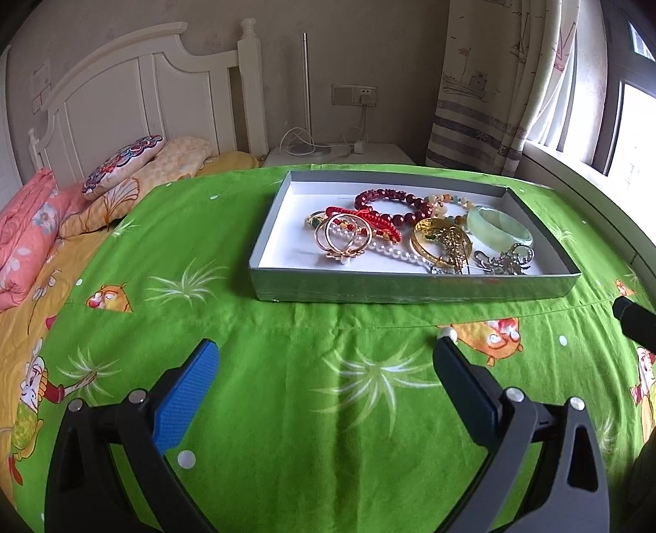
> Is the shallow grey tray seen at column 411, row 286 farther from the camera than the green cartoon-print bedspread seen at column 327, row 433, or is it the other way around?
The shallow grey tray.
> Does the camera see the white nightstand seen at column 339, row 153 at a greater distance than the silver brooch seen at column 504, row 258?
Yes
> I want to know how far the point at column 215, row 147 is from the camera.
Estimated at 90.6 centimetres.
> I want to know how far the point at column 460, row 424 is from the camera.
Somewhere near 11.4 centimetres.
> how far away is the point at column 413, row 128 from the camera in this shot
93.6 centimetres, roughly.
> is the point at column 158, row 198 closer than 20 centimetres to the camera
No
